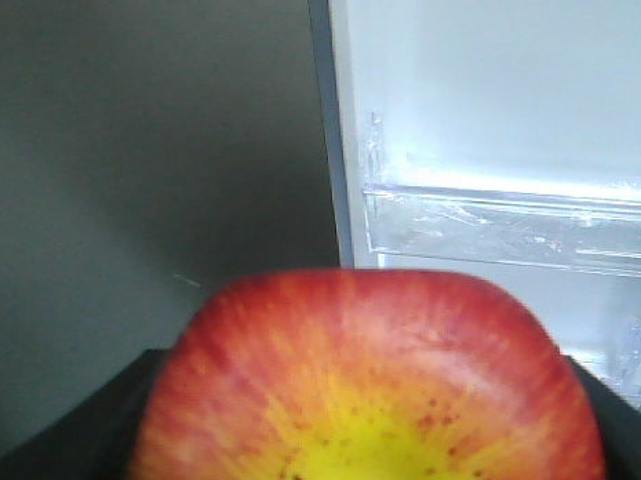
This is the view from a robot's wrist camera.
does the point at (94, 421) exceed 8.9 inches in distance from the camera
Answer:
No
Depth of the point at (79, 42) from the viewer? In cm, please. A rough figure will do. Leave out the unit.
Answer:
196
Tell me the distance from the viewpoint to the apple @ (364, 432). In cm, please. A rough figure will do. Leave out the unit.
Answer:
9
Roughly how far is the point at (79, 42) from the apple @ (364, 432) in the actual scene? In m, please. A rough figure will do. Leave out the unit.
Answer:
2.07
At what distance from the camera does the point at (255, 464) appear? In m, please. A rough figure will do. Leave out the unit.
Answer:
0.08
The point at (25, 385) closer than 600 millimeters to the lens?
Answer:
No
